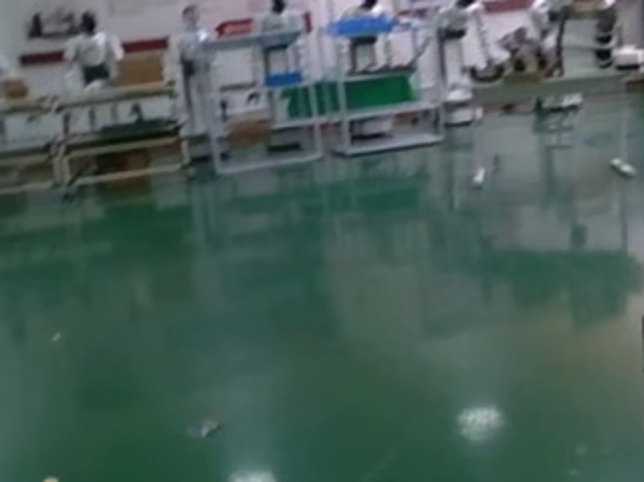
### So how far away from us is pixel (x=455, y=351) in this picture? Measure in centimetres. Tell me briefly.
Pixel (x=455, y=351) sits 286.7 cm from the camera.

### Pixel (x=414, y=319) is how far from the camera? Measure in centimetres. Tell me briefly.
Seen from the camera, pixel (x=414, y=319) lies at a depth of 318.7 cm.

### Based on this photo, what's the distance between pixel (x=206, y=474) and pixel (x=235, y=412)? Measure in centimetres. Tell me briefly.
Pixel (x=206, y=474) and pixel (x=235, y=412) sit about 36.1 cm from each other.

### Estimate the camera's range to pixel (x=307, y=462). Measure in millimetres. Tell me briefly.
The depth of pixel (x=307, y=462) is 2262 mm.

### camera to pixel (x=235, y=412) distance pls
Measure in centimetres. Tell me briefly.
From the viewpoint of this photo, pixel (x=235, y=412) is 258.2 cm away.

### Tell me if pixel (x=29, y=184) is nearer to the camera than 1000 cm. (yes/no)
Yes

